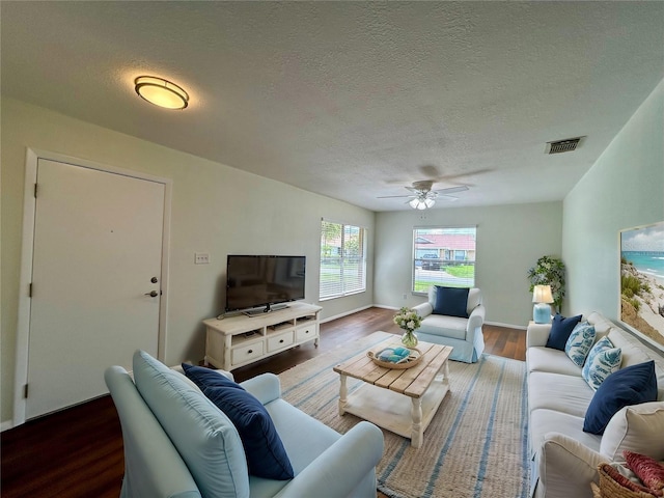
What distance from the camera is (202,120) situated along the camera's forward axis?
2242mm

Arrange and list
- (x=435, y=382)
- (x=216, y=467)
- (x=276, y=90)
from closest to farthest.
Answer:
(x=216, y=467)
(x=276, y=90)
(x=435, y=382)

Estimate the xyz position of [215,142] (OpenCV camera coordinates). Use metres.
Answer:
(-1.17, -1.07, 2.70)

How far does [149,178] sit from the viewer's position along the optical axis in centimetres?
277

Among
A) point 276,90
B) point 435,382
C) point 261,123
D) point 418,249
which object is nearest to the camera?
point 276,90

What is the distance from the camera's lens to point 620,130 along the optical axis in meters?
2.18

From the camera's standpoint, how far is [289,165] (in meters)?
3.34

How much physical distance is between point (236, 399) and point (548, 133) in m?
2.99

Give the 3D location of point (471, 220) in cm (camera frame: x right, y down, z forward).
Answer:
(295, -60, 568)

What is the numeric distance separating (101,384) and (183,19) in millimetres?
3014

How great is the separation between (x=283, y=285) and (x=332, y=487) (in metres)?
3.02

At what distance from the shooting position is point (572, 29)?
1248 millimetres

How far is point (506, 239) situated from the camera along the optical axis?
5.34m

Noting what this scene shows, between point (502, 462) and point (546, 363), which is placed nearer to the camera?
point (502, 462)

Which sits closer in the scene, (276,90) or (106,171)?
(276,90)

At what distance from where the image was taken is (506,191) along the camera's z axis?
430 centimetres

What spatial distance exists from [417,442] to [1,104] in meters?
3.90

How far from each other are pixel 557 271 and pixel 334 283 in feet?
13.0

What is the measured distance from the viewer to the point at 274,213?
13.6ft

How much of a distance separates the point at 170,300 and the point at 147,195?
3.71 feet

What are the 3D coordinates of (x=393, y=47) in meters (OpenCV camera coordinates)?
(0.32, -1.04, 1.38)

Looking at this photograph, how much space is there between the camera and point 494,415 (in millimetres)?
2330

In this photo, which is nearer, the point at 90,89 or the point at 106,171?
the point at 90,89
